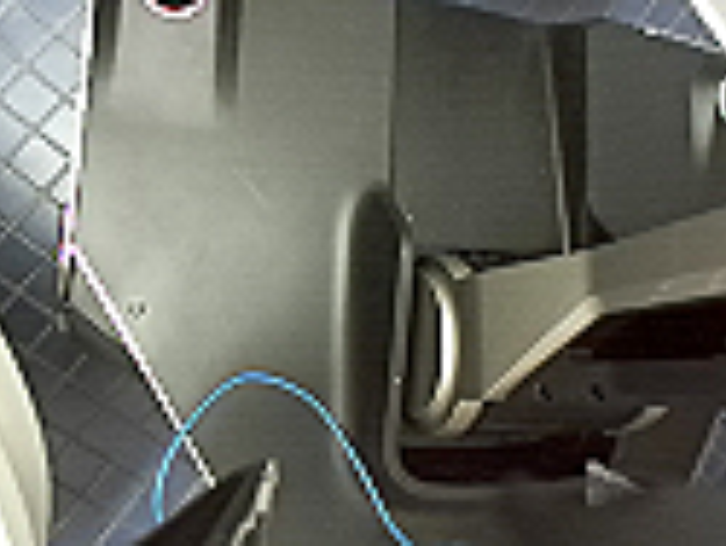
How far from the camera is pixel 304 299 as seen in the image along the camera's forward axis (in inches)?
15.11

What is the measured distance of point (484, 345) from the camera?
304mm

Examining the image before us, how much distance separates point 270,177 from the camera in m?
0.387

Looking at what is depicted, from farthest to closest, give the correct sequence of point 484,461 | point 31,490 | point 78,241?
point 484,461, point 78,241, point 31,490

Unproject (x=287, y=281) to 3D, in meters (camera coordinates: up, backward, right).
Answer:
(-0.006, -0.381, -0.056)

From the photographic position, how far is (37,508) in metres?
0.243

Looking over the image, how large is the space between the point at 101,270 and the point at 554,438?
405 mm

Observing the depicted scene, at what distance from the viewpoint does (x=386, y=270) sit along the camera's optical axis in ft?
1.264

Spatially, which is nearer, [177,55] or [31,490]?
[31,490]

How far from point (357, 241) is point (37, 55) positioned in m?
0.480

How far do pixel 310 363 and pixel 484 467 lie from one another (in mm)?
171

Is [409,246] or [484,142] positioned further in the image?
[484,142]

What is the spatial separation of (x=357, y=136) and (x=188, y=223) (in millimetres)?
145

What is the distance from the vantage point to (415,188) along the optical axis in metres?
0.460

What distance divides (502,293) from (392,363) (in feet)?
0.355

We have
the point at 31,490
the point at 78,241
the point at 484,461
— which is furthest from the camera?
the point at 484,461

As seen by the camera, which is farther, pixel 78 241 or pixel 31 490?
pixel 78 241

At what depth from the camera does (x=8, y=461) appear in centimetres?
22.4

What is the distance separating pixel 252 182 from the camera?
1.258 feet

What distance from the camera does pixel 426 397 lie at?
0.350 m

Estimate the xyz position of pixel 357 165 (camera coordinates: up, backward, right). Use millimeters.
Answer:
(83, -406, -5)

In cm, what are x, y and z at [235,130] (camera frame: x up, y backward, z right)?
(10.5, -38.4, -9.5)

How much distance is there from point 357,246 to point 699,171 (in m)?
0.358
